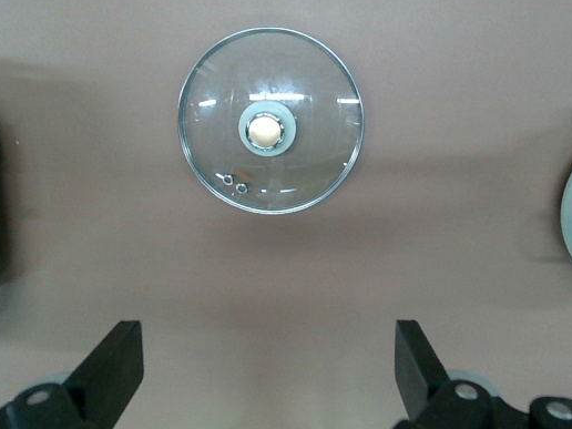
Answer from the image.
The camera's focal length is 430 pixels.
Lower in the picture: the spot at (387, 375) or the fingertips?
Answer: the spot at (387, 375)
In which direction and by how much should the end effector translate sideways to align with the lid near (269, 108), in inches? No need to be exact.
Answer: 1 inch to the left
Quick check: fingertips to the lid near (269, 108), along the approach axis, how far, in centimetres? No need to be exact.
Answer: 37 centimetres
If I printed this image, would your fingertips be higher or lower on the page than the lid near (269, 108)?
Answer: lower
